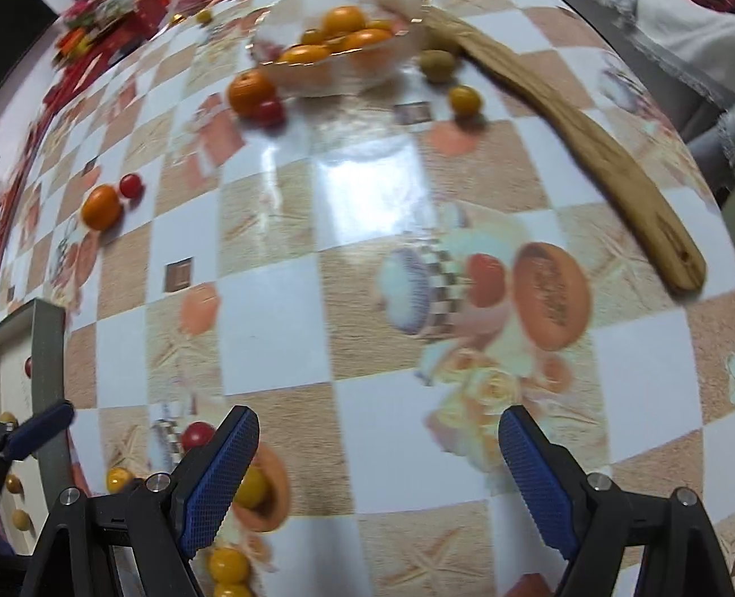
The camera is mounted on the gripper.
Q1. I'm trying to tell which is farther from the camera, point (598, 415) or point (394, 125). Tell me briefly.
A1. Point (394, 125) is deeper.

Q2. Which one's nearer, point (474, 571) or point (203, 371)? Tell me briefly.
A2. Point (474, 571) sits closer.

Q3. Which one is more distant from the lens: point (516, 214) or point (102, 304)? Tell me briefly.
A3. Point (102, 304) lies farther out.

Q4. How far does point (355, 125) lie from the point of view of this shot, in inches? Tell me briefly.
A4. Around 7.7 inches.

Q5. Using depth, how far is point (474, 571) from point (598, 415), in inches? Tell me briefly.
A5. They're about 3.7 inches apart.

